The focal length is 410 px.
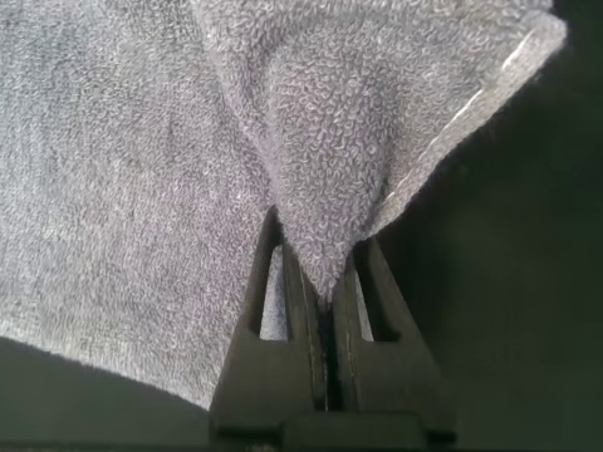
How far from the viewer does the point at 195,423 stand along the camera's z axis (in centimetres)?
17.7

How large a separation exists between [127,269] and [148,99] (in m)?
0.064

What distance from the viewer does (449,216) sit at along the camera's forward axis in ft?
0.504

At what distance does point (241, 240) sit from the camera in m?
0.143

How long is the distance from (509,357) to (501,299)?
0.024 metres

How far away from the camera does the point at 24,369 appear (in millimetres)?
179

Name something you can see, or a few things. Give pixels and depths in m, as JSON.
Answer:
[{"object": "grey towel", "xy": [118, 188], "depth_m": 0.148}]

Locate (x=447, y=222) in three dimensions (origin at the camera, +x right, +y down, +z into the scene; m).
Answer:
(0.054, -0.001, 0.154)

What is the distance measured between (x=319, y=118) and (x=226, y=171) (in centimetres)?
4.1

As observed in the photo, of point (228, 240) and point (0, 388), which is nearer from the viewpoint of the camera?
point (228, 240)

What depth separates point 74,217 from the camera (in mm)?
152

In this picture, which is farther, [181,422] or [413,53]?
[181,422]

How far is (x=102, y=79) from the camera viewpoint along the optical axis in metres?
0.139

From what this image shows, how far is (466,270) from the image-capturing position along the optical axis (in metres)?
0.157

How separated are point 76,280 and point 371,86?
0.433ft

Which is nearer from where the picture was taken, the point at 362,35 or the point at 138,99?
the point at 362,35

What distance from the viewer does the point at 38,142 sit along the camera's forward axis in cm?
14.8

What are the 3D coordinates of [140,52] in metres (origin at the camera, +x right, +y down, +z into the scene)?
(-0.055, -0.059, 0.136)
